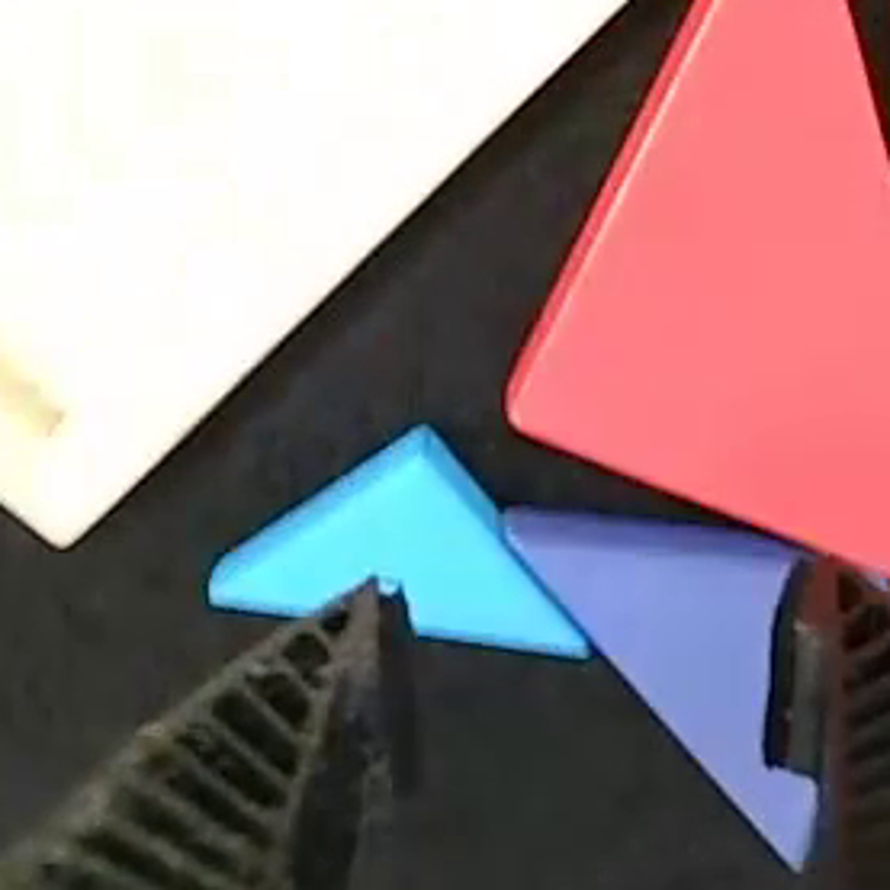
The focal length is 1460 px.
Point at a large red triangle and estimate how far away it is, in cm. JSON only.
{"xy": [756, 293], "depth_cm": 16.4}
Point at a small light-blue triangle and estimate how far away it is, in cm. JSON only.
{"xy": [380, 551], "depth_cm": 17.6}
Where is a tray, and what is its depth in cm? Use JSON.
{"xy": [133, 36], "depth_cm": 15.6}
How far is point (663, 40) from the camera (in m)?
0.16
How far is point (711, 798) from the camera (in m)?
0.20
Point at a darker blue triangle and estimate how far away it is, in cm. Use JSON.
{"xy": [682, 637], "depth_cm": 18.4}
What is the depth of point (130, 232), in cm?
16.4
